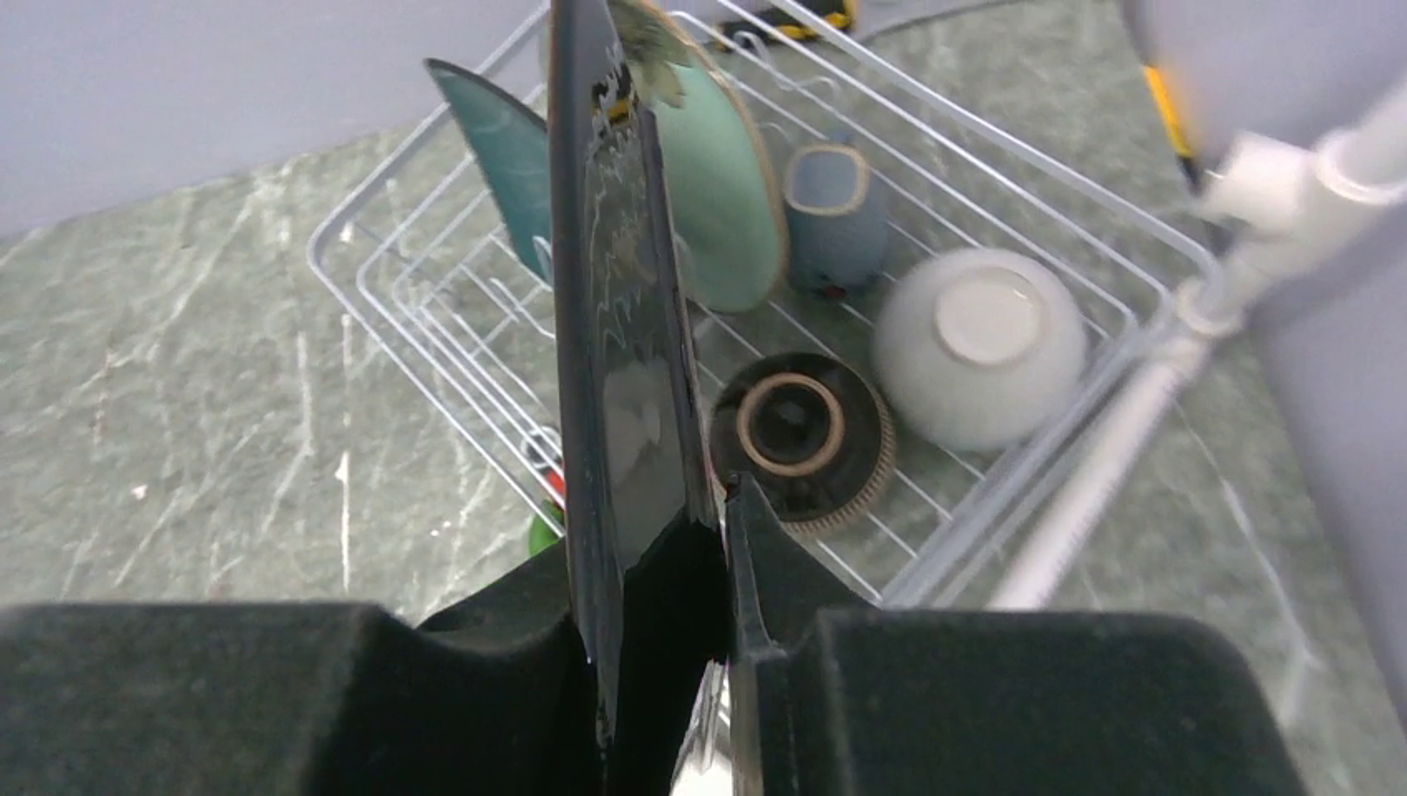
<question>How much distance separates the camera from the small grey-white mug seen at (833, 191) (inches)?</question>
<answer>14.8 in</answer>
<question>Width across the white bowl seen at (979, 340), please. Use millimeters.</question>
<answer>107 mm</answer>
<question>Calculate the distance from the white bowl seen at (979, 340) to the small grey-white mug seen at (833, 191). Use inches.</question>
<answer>4.2 in</answer>
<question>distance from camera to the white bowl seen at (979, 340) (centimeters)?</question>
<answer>36.1 cm</answer>
